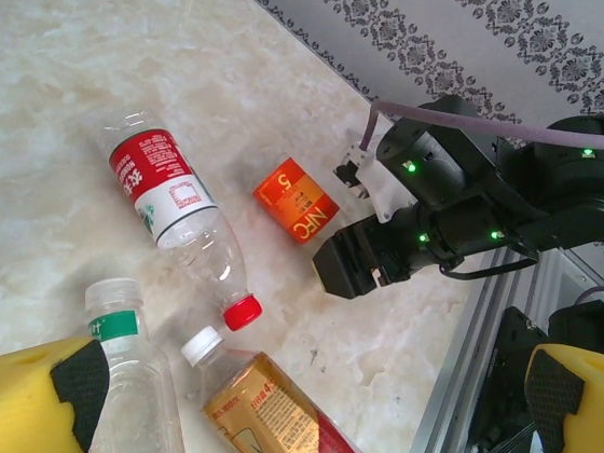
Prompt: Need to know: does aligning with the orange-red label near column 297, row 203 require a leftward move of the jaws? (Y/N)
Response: Y

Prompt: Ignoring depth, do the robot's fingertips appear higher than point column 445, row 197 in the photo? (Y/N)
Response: N.

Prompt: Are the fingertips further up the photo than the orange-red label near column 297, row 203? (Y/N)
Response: N.

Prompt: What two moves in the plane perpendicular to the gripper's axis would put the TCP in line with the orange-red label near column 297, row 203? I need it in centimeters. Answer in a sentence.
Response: The sideways and vertical offset from the gripper's axis to the orange-red label near column 297, row 203 is 1.9 cm to the left and 11.1 cm down.

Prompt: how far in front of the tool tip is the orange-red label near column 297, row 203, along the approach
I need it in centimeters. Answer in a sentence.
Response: Along the tool axis, the orange-red label near column 297, row 203 sits beyond the tool tip by 31.5 cm.

